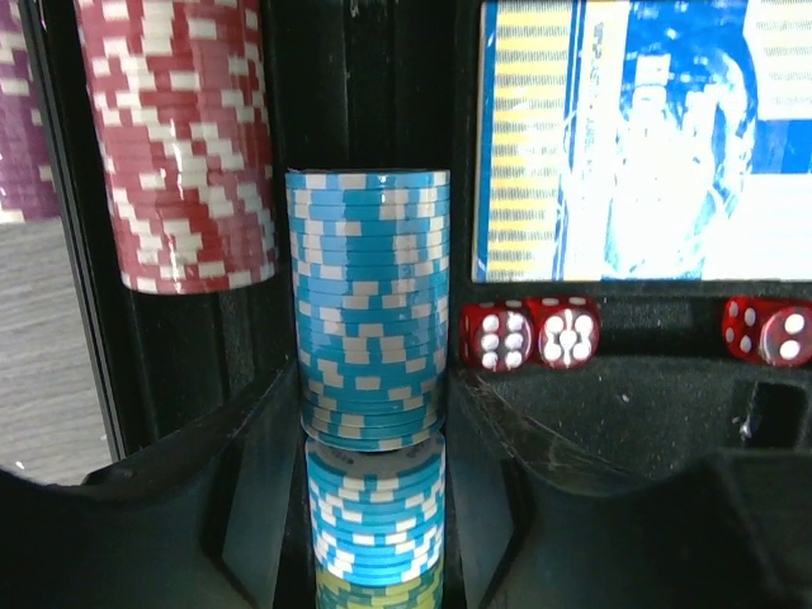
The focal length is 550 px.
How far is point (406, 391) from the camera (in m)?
0.130
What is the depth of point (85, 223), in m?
0.137
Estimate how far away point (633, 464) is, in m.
0.180
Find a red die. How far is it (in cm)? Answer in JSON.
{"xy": [773, 329], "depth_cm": 14.3}
